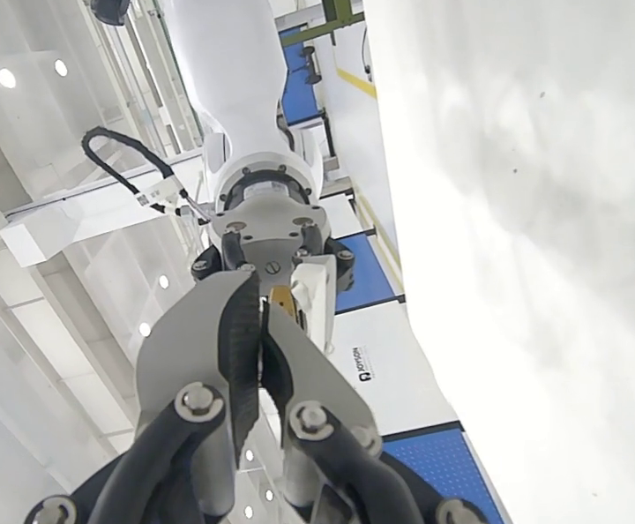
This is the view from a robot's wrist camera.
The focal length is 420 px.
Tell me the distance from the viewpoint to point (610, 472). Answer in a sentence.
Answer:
That's 0.26m.
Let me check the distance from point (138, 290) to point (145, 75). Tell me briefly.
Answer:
About 2.63m, straight-line.
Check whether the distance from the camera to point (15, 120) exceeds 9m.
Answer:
No
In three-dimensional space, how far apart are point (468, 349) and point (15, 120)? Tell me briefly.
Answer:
Roughly 4.93m in a straight line.
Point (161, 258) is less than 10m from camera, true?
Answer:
Yes
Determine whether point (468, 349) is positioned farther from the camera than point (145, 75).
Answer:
No
